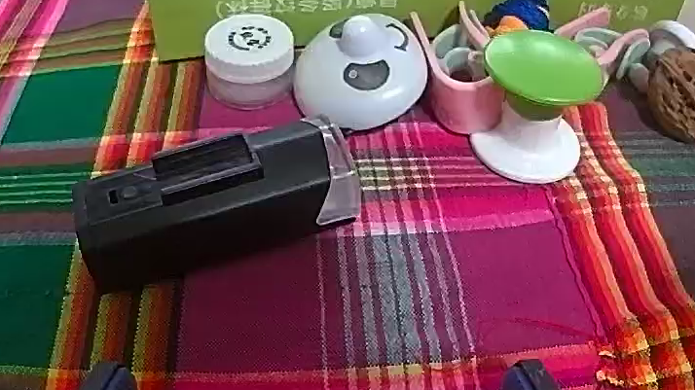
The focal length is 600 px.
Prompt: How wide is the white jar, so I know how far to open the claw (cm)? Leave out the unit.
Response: 2.6

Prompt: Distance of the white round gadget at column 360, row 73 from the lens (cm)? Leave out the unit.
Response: 16.4

